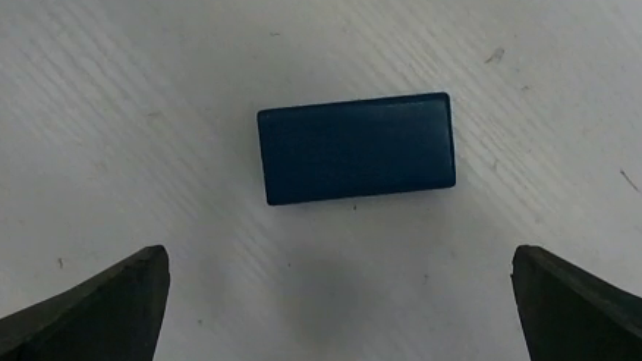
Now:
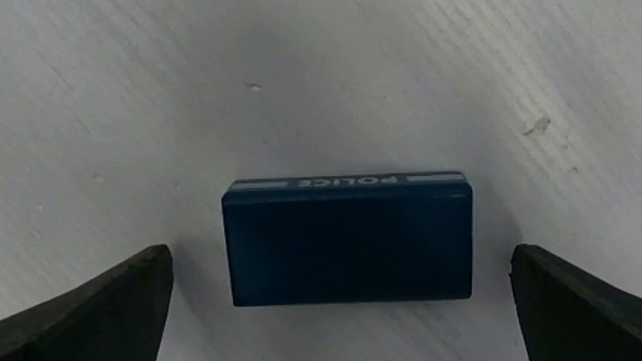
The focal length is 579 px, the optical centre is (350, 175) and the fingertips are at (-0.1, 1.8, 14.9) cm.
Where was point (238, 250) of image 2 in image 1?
[271, 152]
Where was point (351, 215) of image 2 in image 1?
[358, 122]
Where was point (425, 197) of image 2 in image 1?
[414, 104]
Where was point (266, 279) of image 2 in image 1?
[293, 176]
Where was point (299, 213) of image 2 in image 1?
[319, 121]
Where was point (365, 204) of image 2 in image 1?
[369, 112]
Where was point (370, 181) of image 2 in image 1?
[370, 99]
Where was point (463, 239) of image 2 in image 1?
[446, 138]
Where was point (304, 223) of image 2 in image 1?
[323, 130]
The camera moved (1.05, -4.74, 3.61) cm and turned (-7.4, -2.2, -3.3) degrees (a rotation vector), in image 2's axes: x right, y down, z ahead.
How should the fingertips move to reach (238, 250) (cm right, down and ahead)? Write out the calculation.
Same point in image 1: (271, 152)
Lens distortion: small
Corrected for the turn = (271, 152) rotated by (7.4, 2.2, 3.3) degrees = (296, 73)
Disparity in y = 73 − 250 = -177 px
Pixels from centre = 73 − 175 = -102 px
Depth = (focal length × move down − pixels from centre × move ahead) / disparity = (579 × (-4.74) − (-102) × 3.61) / (-177) = (-2744.46 − (-368.22)) / (-177) = -2376.24 / (-177) = 13.4 cm
Right of the camera = (x − centre x) × depth / focal length = (238 − 350) × 13.4 / 579 = -2.6 cm
Down from the camera = (y − centre y) × depth / focal length = (250 − 175) × 13.4 / 579 = 1.7 cm
Offset = (right, down, depth) − fingertips = (-2.6, 1.7, 13.4) − (-0.1, 1.8, 14.9) = (-2.5, -0.1, -1.5) cm
Would the fingertips close on that exact spot? maybe
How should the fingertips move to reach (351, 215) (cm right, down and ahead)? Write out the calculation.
Same point in image 1: (358, 122)
Lens distortion: small
Corrected for the turn = (358, 122) rotated by (7.4, 2.2, 3.3) degrees = (386, 46)
Disparity in y = 46 − 215 = -169 px
Pixels from centre = 46 − 175 = -129 px
Depth = (focal length × move down − pixels from centre × move ahead) / disparity = (579 × (-4.74) − (-129) × 3.61) / (-169) = (-2744.46 − (-465.69)) / (-169) = -2278.77 / (-169) = 13.5 cm
Right of the camera = (x − centre x) × depth / focal length = (351 − 350) × 13.5 / 579 = 0.0 cm
Down from the camera = (y − centre y) × depth / focal length = (215 − 175) × 13.5 / 579 = 0.9 cm
Offset = (right, down, depth) − fingertips = (0.0, 0.9, 13.5) − (-0.1, 1.8, 14.9) = (0.1, -0.9, -1.4) cm
Would the fingertips close on that exact spot? maybe
